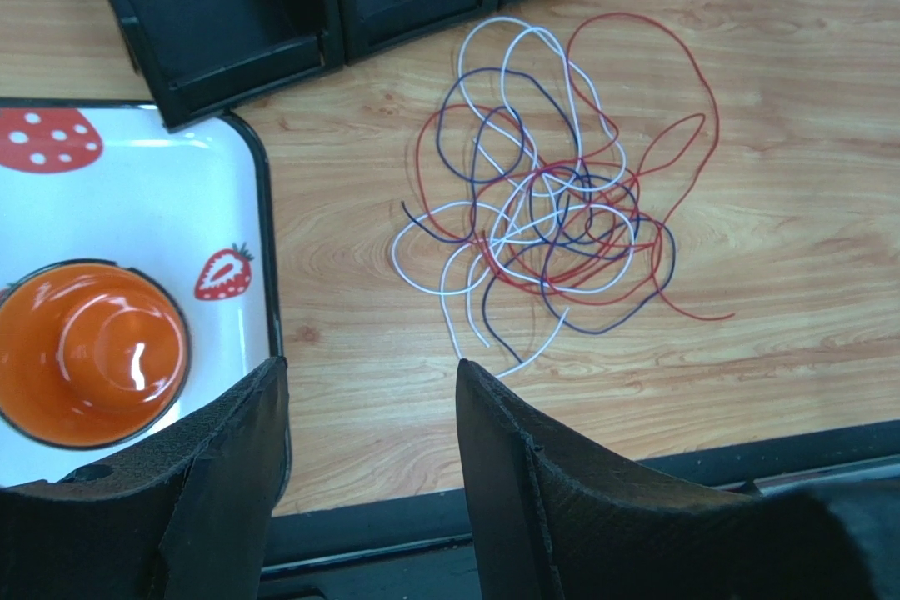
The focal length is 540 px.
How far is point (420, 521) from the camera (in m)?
0.37
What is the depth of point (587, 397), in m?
0.41
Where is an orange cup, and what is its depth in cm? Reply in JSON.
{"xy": [84, 352], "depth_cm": 31.1}
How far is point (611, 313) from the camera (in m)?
0.42
